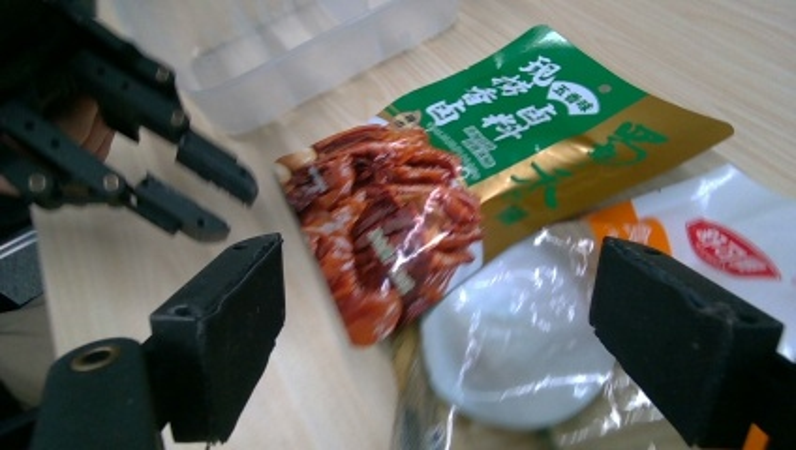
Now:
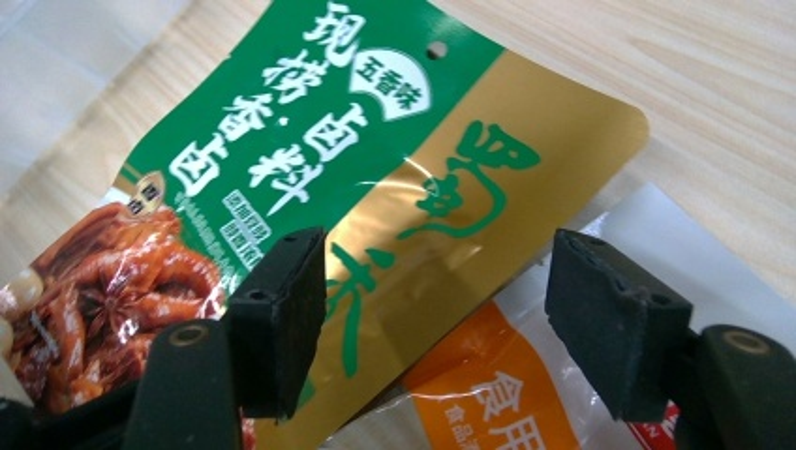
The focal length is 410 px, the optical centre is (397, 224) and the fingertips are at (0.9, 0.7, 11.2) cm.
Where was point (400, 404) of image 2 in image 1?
[582, 224]
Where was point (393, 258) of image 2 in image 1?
[573, 172]
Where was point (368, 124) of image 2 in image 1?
[558, 114]
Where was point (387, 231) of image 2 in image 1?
[567, 163]
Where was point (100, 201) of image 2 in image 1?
[363, 121]
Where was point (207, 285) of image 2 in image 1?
[451, 165]
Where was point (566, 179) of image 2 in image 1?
[684, 148]
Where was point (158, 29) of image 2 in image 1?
[415, 43]
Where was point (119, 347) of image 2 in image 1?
[380, 187]
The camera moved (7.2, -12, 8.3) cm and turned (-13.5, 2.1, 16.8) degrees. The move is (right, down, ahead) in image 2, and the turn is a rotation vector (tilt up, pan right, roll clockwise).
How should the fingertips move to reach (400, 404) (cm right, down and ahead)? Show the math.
Same point in image 1: (582, 224)
Lens distortion: small
Corrected for the turn = (582, 224) rotated by (13.5, -2.1, -16.8) degrees = (550, 74)
Parallax in y = 74 - 404 = -330 px
Pixels from centre = 74 - 224 = -150 px
Depth = (focal length * move down - pixels from centre * move ahead) / parallax = (410 * (-12) - (-150) * 8.3) / (-330) = (-4920 - (-1245)) / (-330) = -3675 / (-330) = 11.1 cm
Right of the camera = (x - centre x) * depth / focal length = (400 - 397) * 11.1 / 410 = 0.1 cm
Down from the camera = (y - centre y) * depth / focal length = (404 - 224) * 11.1 / 410 = 4.9 cm
Offset = (right, down, depth) - fingertips = (0.1, 4.9, 11.1) - (0.9, 0.7, 11.2) = (-0.8, 4.2, -0.1) cm
Between the fingers? no
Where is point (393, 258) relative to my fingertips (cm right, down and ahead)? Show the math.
Same point in image 1: (573, 172)
Lens distortion: small
Corrected for the turn = (573, 172) rotated by (13.5, -2.1, -16.8) degrees = (530, 21)
Parallax in y = 21 - 258 = -237 px
Pixels from centre = 21 - 224 = -203 px
Depth = (focal length * move down - pixels from centre * move ahead) / parallax = (410 * (-12) - (-203) * 8.3) / (-237) = (-4920 - (-1684.9)) / (-237) = -3235.1 / (-237) = 13.7 cm
Right of the camera = (x - centre x) * depth / focal length = (393 - 397) * 13.7 / 410 = -0.1 cm
Down from the camera = (y - centre y) * depth / focal length = (258 - 224) * 13.7 / 410 = 1.1 cm
Offset = (right, down, depth) - fingertips = (-0.1, 1.1, 13.7) - (0.9, 0.7, 11.2) = (-1.0, 0.4, 2.5) cm
Between the fingers? no
